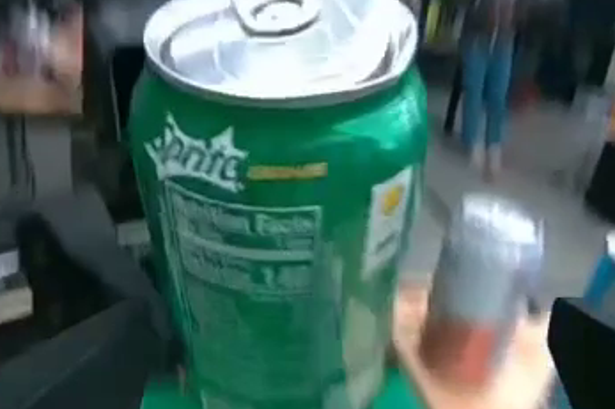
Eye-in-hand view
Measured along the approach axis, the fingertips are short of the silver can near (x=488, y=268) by 236 mm.
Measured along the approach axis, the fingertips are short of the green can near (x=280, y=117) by 14 mm.
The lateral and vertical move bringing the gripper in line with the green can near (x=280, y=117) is 16 mm to the left and 37 mm up.
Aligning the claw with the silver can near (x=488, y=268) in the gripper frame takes 102 mm to the right and 96 mm down.
